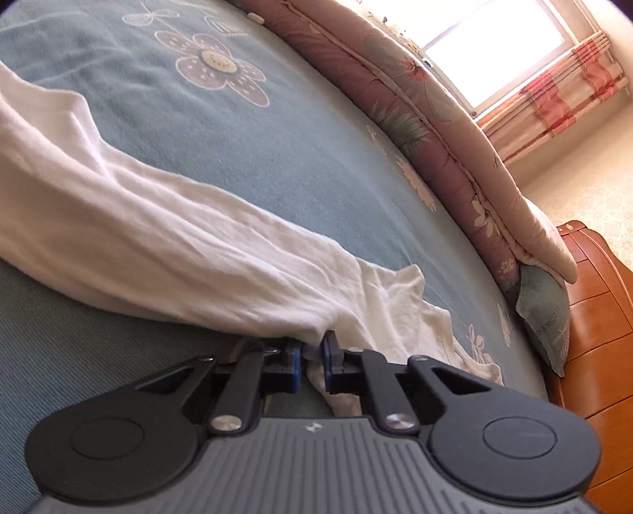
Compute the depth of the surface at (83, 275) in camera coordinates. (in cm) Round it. 9 cm
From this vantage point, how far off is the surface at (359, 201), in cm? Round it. 32 cm
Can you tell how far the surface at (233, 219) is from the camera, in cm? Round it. 16 cm
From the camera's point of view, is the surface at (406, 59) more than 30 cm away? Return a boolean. True
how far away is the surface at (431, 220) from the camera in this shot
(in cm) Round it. 54 cm
